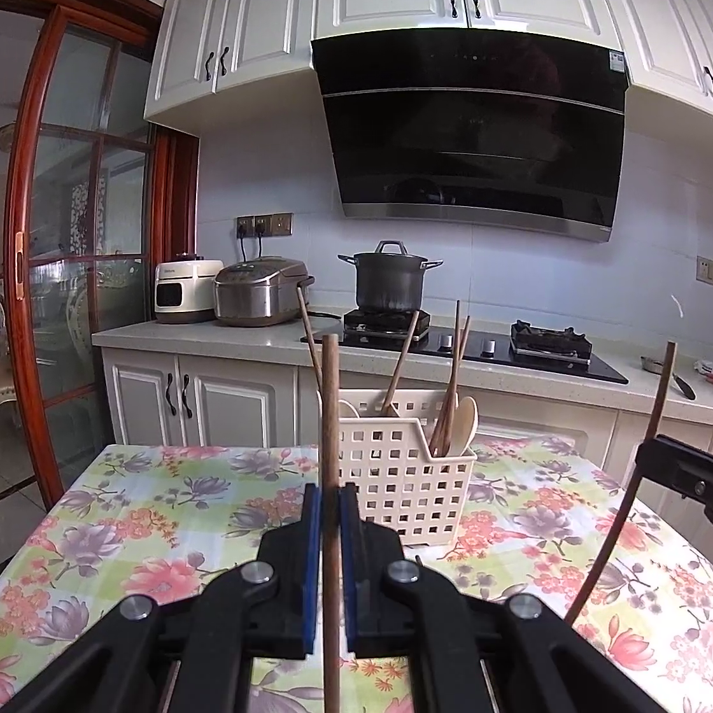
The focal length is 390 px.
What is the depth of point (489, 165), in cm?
95.2
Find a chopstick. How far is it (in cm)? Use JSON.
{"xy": [387, 404], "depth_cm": 39.9}
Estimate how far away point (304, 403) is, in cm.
95.3
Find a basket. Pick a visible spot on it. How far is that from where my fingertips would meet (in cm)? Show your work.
Where the fingertips would meet: at (330, 502), depth ~ 13.1 cm
Basket: at (408, 491), depth ~ 36.0 cm
Ahead = object depth - fingertip depth = 36.0 - 13.1 = 22.9 cm
Right of the fingertips ~ 7.4 cm
Down from the fingertips ~ 5.1 cm
Total distance = sqrt(ahead**2 + right**2 + down**2) = sqrt(22.9**2 + 7.4**2 + 5.1**2) = 24.6 cm
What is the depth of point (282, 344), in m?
0.941
